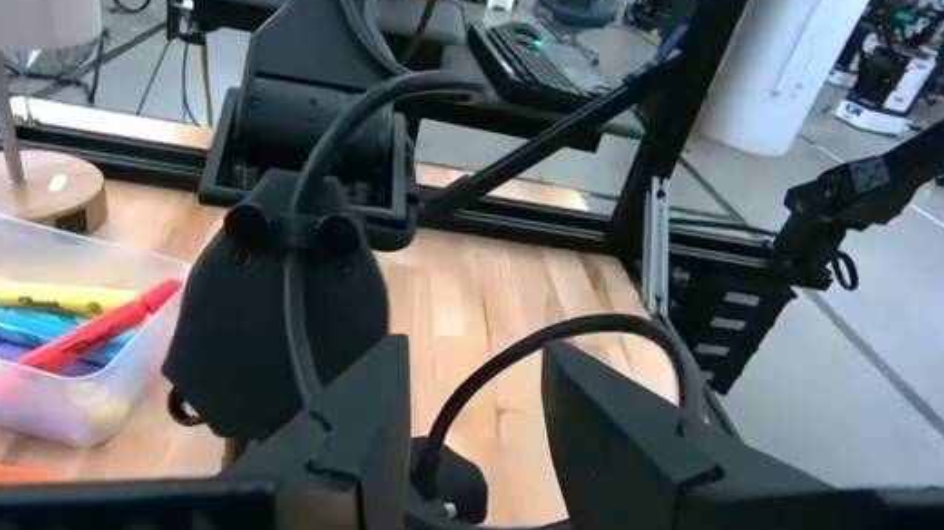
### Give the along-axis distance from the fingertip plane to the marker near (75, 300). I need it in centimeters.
27.7 centimeters.

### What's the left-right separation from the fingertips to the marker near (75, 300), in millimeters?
259 millimeters to the left, more or less.

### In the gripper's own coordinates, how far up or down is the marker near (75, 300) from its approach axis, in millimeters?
The gripper should go 109 millimeters down.

